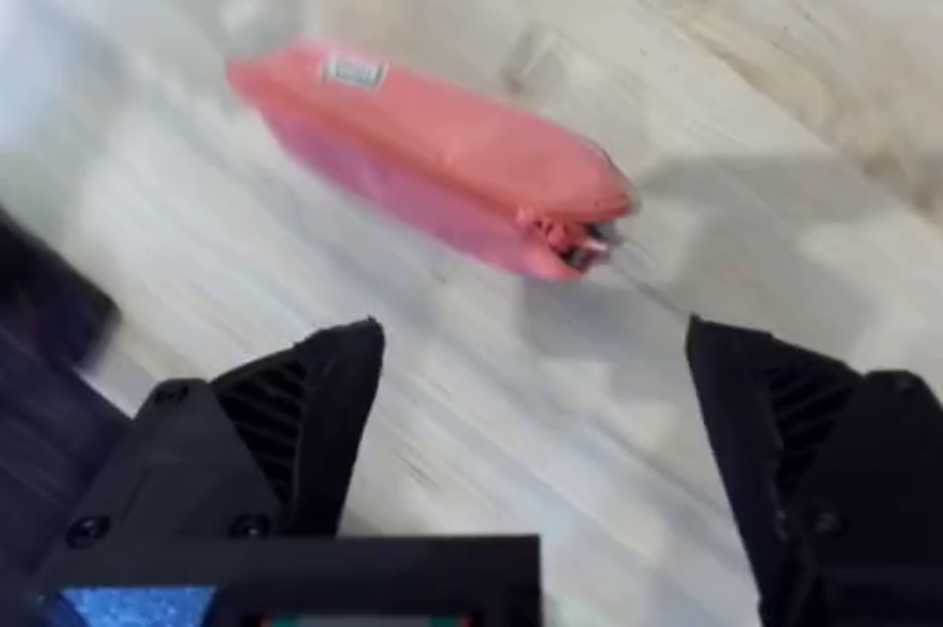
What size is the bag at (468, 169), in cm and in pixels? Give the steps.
Real span ≈ 23.4 cm
Edge pixels: (229, 65), (608, 231)
Span in the image = sqrt((608 - 229)^2 + (231 - 65)^2) = 414 px
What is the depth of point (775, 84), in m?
0.387
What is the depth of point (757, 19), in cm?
38.3
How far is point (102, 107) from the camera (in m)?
0.458
